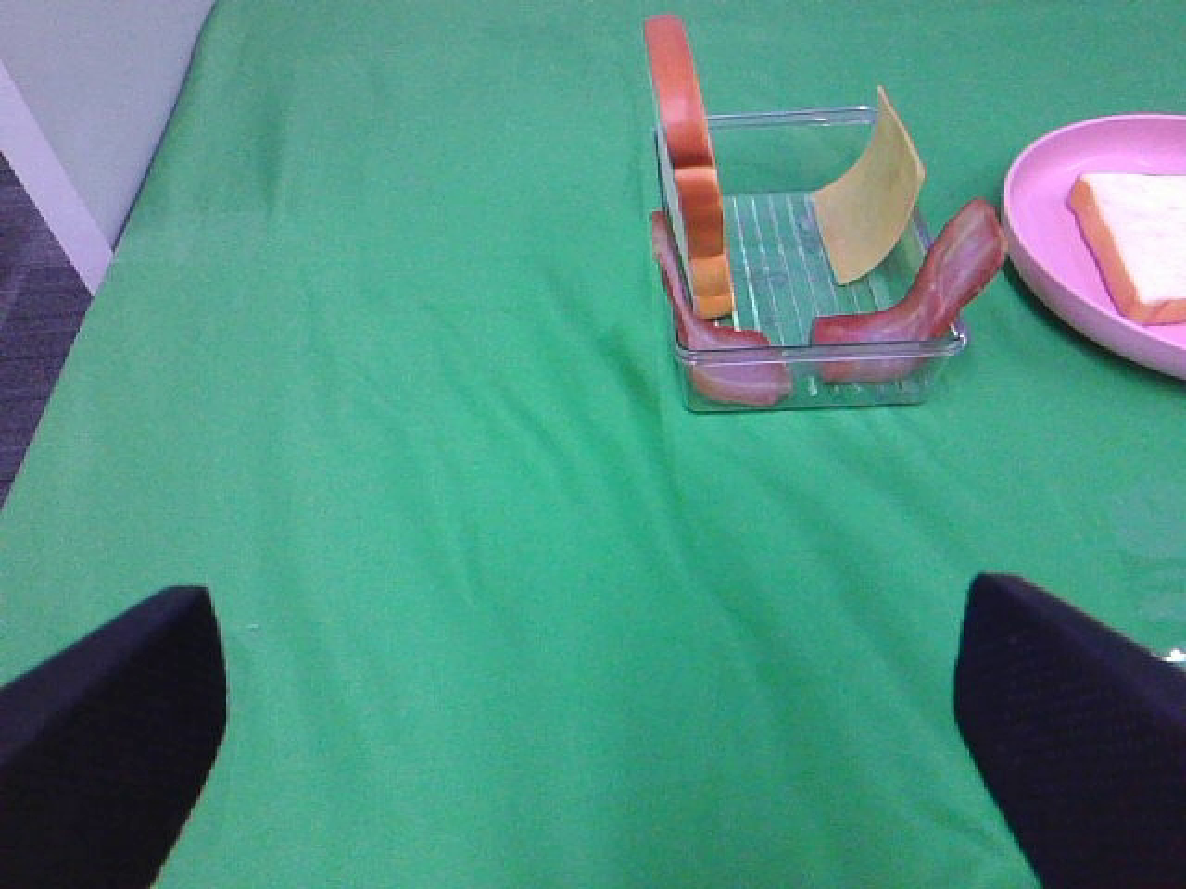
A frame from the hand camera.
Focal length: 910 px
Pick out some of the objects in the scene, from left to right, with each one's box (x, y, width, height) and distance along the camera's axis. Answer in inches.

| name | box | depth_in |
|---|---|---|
| clear plastic basket | [671, 106, 296, 305] | 22.8 |
| pink plate | [1003, 115, 183, 265] | 20.3 |
| bread slice | [1067, 172, 119, 152] | 19.4 |

